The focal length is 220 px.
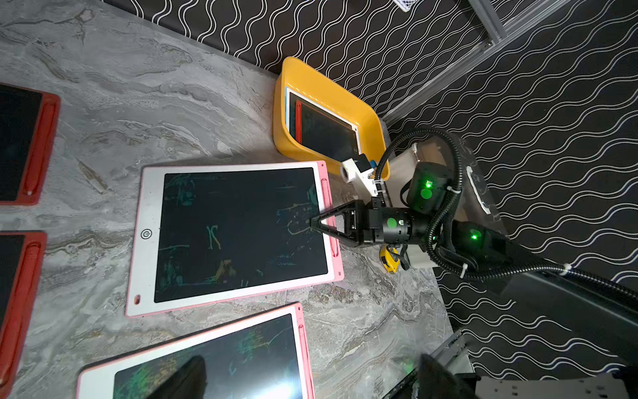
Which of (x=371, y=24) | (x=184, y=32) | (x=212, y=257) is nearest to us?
(x=212, y=257)

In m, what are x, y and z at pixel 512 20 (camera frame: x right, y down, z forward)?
(0.537, -0.426, 0.599)

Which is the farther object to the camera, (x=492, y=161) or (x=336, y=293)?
(x=492, y=161)

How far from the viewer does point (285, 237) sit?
335mm

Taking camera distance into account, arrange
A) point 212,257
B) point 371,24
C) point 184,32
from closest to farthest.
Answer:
1. point 212,257
2. point 184,32
3. point 371,24

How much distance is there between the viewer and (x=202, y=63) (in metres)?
0.406

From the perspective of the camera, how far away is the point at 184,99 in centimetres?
37.0

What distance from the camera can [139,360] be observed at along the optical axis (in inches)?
10.65

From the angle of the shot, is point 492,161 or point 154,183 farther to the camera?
point 492,161

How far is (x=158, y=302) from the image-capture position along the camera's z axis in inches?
11.23

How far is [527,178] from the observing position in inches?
23.31

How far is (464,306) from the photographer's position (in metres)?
0.675

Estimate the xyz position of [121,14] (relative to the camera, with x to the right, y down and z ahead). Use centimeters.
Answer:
(-30.1, -25.6, 34.6)

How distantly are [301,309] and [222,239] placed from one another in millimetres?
194

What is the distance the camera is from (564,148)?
544 millimetres

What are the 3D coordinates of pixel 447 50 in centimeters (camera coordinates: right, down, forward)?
(39.9, -39.0, 66.8)

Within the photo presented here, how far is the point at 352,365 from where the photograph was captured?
445 mm

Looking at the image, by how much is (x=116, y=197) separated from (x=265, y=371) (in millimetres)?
317

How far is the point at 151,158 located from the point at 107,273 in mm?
150

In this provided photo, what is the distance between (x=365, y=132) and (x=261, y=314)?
54.8 centimetres

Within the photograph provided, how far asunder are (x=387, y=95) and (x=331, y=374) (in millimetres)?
784

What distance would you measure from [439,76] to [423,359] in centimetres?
87.5

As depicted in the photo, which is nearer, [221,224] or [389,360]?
[221,224]
